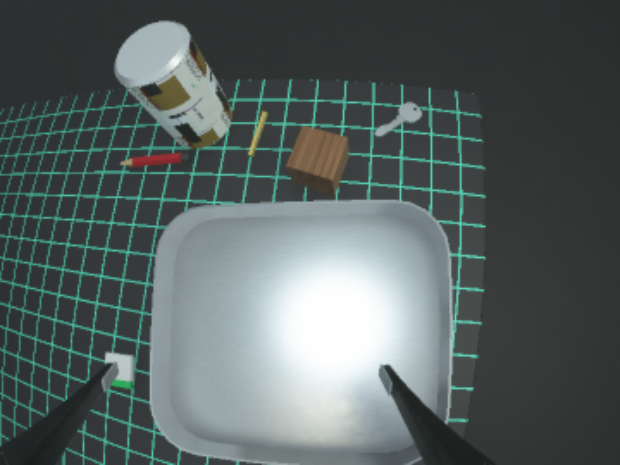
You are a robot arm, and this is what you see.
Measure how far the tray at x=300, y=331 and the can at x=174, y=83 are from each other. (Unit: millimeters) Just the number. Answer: 220
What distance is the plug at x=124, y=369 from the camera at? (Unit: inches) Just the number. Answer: 12.1
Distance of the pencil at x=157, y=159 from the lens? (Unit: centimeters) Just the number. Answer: 35.3
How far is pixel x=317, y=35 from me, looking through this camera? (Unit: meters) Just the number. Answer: 1.251
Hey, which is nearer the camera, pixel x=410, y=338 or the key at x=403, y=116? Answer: pixel x=410, y=338
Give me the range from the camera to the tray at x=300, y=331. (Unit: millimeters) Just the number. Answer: 308
